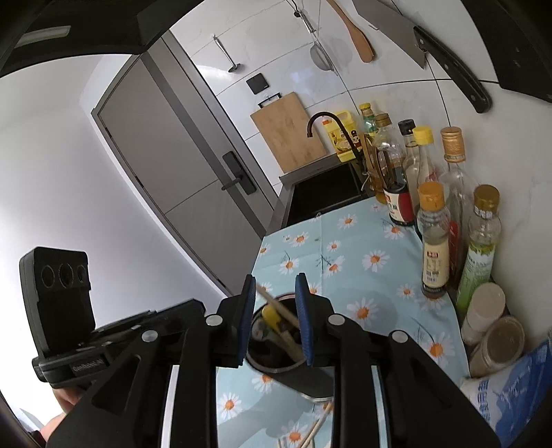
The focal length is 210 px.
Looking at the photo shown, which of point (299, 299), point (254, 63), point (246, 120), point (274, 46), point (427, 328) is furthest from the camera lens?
point (246, 120)

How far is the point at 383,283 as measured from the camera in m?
0.364

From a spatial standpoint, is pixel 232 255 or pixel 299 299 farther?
pixel 232 255

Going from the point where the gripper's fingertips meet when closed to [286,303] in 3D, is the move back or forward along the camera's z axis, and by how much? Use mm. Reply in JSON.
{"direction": "forward", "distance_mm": 125}

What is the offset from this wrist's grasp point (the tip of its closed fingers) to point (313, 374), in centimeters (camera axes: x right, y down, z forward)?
(3.9, 11.3, 4.8)

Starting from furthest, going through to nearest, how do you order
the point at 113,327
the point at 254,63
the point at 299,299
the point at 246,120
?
1. the point at 246,120
2. the point at 254,63
3. the point at 113,327
4. the point at 299,299

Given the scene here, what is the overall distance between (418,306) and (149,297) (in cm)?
156.6

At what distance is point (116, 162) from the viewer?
4.114 feet

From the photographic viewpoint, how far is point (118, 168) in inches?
50.34

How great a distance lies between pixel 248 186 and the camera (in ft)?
4.049

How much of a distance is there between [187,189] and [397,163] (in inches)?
50.22

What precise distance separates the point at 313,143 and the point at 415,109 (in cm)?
73.6

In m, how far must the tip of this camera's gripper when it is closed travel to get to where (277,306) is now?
0.137

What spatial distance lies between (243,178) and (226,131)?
297 millimetres

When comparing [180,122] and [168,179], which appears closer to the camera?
[180,122]

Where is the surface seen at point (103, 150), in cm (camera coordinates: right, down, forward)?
(-133.9, -61.6, 117.8)

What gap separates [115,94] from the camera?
945 mm

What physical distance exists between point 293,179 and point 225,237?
0.699 m

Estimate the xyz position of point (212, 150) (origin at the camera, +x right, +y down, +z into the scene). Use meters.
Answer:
(-0.357, -0.458, 1.145)

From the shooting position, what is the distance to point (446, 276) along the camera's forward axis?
0.788ft

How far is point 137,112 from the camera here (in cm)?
103.2

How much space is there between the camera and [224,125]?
3.409 ft

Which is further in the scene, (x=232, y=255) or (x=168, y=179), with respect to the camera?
(x=232, y=255)

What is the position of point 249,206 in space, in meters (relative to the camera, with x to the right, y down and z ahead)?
(-0.151, -0.139, 1.326)

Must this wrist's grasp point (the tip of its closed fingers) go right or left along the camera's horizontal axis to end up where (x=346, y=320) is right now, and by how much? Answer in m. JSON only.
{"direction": "right", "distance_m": 0.027}

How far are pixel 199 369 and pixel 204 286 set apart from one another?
1.897 m

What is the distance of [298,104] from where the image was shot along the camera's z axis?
893mm
